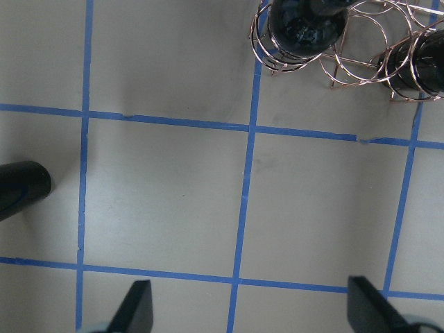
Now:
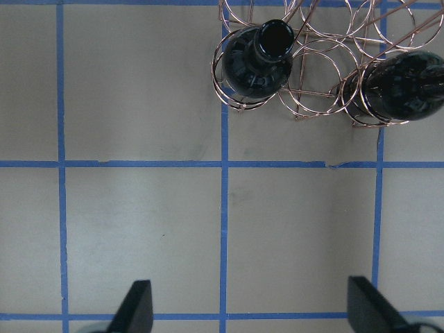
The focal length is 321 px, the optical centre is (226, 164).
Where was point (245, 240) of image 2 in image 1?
[266, 208]
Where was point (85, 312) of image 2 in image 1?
[100, 264]
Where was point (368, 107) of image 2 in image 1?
[417, 79]
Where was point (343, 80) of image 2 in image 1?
[389, 49]
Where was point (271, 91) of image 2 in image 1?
[317, 51]
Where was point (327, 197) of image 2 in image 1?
[354, 172]
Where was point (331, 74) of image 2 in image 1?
[373, 42]
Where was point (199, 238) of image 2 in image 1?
[219, 202]
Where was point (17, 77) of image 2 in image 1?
[44, 18]
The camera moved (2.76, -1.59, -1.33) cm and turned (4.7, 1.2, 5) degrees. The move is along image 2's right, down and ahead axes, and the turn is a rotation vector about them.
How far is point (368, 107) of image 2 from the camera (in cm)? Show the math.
Same point in image 1: (417, 79)
Lens distortion: small
Without the rotation = (417, 79) rotated by (-4.7, -1.2, -5) degrees = (398, 92)
Parallax in x = 398 − 368 = 30 px
Pixels from centre = 398 − 226 = 172 px
Depth = (focal length × move right − pixels from centre × move ahead) / parallax = (321 × 2.76 − 172 × (-1.33)) / 30 = (885.96 − (-228.76)) / 30 = 1114.72 / 30 = 37.2 cm
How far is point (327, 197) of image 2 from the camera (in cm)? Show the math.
Same point in image 1: (354, 172)
Lens distortion: small
Without the rotation = (354, 172) rotated by (-4.7, -1.2, -5) degrees = (348, 187)
Parallax in x = 348 − 327 = 21 px
Pixels from centre = 348 − 226 = 122 px
Depth = (focal length × move right − pixels from centre × move ahead) / parallax = (321 × 2.76 − 122 × (-1.33)) / 21 = (885.96 − (-162.26)) / 21 = 1048.22 / 21 = 49.9 cm
